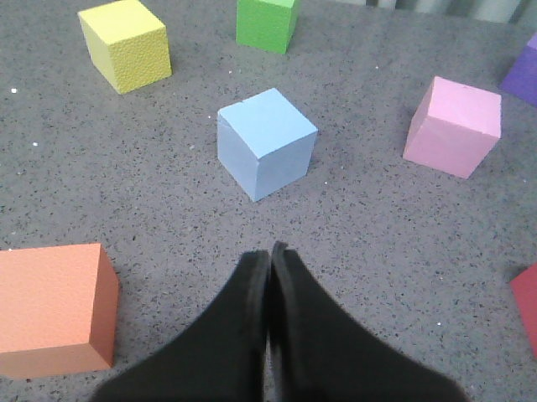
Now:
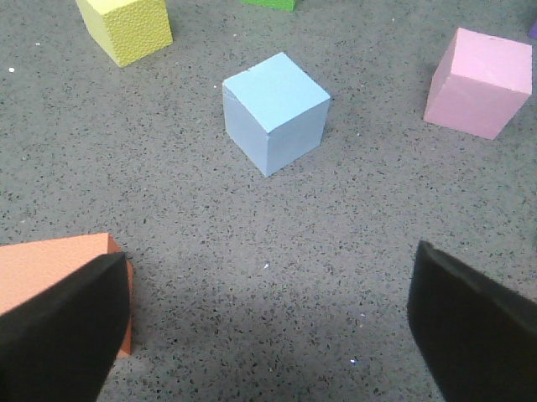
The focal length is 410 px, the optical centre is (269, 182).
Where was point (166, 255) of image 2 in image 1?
[153, 272]
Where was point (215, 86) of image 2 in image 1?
[209, 116]
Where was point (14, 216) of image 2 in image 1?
[5, 227]
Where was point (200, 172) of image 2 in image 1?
[190, 194]
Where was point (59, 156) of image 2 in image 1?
[54, 172]
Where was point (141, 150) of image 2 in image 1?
[135, 171]
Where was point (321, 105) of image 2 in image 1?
[308, 138]
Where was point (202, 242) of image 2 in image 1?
[189, 260]
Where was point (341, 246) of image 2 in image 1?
[322, 270]
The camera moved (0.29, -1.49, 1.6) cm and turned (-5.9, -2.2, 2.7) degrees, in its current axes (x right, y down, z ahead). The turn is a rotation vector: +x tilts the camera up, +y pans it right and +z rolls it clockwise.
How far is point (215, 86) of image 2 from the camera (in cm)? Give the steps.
Match in image 1: (209, 116)
Lens distortion: small
Corrected for the turn = (209, 116) rotated by (5.9, 2.2, -2.7) degrees = (220, 75)
Disparity in y = 75 - 86 = -11 px
Pixels from centre = 75 - 182 = -107 px
Depth = (focal length · move down - pixels from centre · move ahead) / disparity = (410 · (-1.49) - (-107) · 1.6) / (-11) = (-610.9 - (-171.2)) / (-11) = -439.7 / (-11) = 40.0 cm
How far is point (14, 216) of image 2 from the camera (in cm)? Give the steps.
Match in image 1: (5, 227)
Lens distortion: small
Corrected for the turn = (5, 227) rotated by (5.9, 2.2, -2.7) degrees = (30, 196)
Disparity in y = 196 - 216 = -20 px
Pixels from centre = 196 - 182 = 14 px
Depth = (focal length · move down - pixels from centre · move ahead) / disparity = (410 · (-1.49) - 14 · 1.6) / (-20) = (-610.9 - 22.4) / (-20) = -633.3 / (-20) = 31.7 cm
